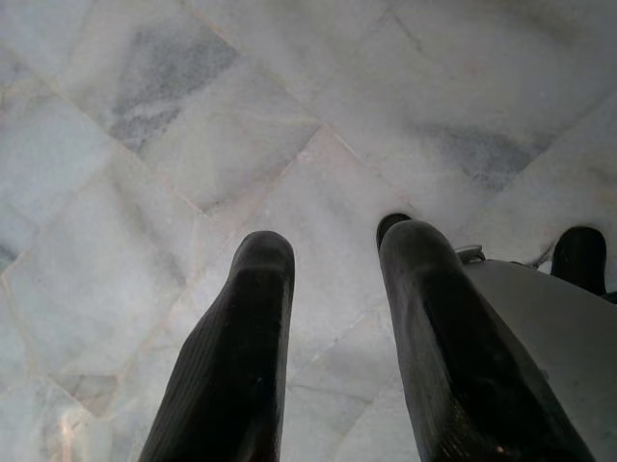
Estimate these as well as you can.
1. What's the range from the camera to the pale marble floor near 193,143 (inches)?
26.2 in
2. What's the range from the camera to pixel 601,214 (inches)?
23.3 in
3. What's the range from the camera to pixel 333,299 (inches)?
25.9 in
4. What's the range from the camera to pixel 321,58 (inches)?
24.5 in
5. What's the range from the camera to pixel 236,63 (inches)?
25.2 in
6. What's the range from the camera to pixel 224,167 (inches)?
26.1 in
